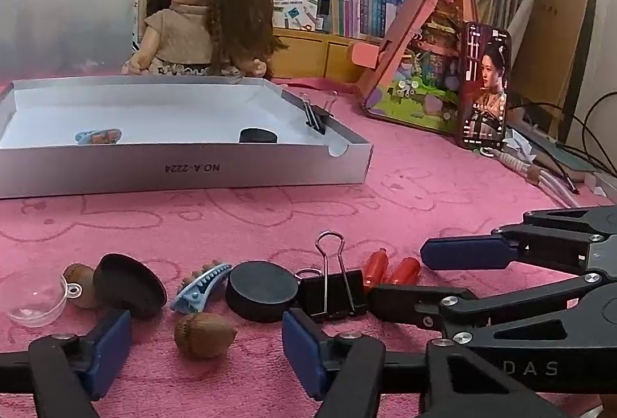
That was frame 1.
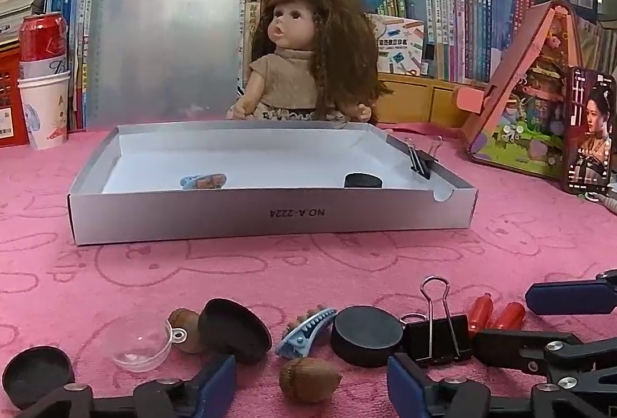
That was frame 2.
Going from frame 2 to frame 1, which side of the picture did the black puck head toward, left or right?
left
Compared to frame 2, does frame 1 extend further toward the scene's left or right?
right
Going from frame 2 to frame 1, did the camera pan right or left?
right
